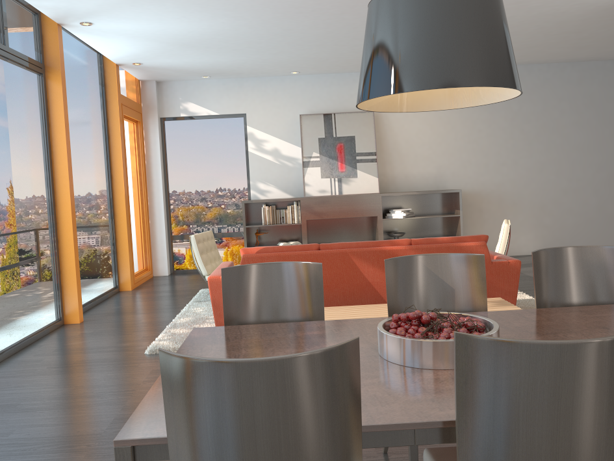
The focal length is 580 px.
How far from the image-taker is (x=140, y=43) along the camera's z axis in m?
6.87

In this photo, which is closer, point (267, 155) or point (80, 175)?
point (80, 175)

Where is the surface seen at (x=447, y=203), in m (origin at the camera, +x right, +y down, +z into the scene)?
(2.30, -0.44, 9.41)

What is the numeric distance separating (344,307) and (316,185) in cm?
474

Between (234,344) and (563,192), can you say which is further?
(563,192)

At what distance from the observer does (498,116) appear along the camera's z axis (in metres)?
9.48

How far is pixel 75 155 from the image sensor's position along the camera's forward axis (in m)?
6.76

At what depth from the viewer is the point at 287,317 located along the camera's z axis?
2789 mm

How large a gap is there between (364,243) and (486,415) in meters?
3.46

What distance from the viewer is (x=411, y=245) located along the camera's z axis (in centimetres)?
473

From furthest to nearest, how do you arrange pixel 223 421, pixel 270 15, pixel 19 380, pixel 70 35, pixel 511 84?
pixel 70 35 > pixel 270 15 > pixel 19 380 > pixel 511 84 > pixel 223 421

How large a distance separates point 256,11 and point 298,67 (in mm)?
2886

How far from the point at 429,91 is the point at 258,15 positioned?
422cm

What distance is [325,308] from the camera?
459 cm

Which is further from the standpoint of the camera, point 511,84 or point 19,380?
point 19,380

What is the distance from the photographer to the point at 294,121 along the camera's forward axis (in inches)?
370

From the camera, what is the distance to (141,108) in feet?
30.4

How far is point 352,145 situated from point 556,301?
6.67 m

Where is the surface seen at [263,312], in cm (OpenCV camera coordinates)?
(-21, 40, 279)

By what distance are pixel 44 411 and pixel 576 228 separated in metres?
8.68

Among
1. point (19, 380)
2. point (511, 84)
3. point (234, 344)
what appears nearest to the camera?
point (511, 84)

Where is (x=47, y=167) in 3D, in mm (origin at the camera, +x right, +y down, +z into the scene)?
(-2689, -654, 5963)

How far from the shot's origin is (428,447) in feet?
9.50
